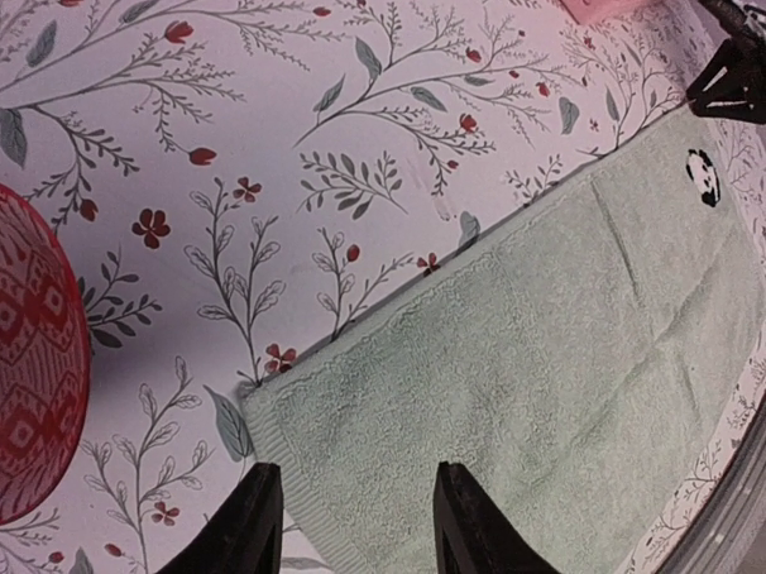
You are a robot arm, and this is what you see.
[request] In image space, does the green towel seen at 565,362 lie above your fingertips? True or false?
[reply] True
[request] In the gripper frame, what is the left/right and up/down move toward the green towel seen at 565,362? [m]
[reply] 0.119 m to the right, then 0.060 m down
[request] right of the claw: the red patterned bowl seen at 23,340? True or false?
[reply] False
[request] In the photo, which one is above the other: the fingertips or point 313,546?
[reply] The fingertips
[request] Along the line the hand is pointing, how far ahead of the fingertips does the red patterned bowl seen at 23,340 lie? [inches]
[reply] 1.9 in
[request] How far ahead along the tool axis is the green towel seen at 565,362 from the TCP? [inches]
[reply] 4.6 in
